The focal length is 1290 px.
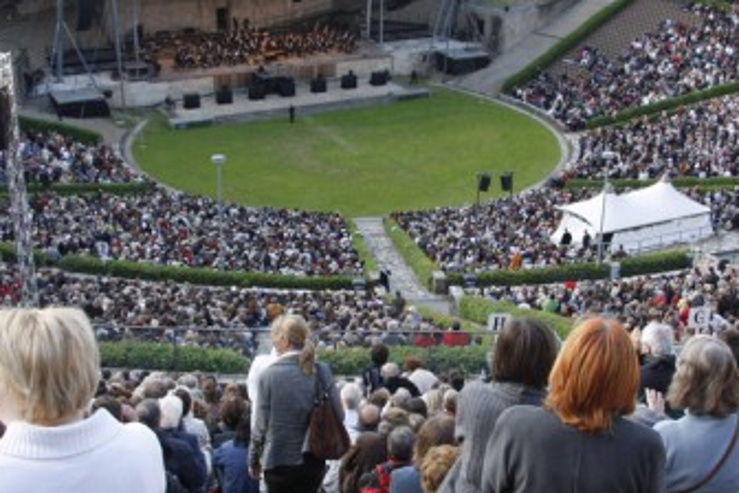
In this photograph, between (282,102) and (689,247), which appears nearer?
(689,247)

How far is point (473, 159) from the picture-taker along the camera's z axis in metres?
35.8

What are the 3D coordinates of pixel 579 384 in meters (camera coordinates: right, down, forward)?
(0.71, 0.47, 4.39)

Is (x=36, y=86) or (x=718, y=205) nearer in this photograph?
(x=718, y=205)

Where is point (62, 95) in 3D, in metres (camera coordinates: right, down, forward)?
(-8.77, -4.31, 36.96)

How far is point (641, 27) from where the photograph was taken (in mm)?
43382

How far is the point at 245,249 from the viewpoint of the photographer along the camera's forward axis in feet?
85.8

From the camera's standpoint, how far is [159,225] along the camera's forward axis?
27.5 m

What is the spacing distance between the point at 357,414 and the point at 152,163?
24948 mm

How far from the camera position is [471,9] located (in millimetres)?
45222

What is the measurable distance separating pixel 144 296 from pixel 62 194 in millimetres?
9316

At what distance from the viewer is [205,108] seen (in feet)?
126

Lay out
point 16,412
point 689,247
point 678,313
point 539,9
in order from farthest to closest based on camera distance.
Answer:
point 539,9 → point 689,247 → point 678,313 → point 16,412

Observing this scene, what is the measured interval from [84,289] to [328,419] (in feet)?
49.0

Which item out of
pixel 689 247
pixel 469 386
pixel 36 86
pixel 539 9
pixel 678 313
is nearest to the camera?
pixel 469 386

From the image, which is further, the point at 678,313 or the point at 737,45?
the point at 737,45

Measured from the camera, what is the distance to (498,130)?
37.9 metres

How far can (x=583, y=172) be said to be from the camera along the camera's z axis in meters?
33.6

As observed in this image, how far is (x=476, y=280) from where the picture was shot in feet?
83.4

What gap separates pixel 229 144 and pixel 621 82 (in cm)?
1242

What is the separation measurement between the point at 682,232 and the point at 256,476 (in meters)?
20.8

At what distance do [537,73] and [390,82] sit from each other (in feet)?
15.7

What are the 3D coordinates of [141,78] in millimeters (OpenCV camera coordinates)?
(-6873, -5083, 39036)
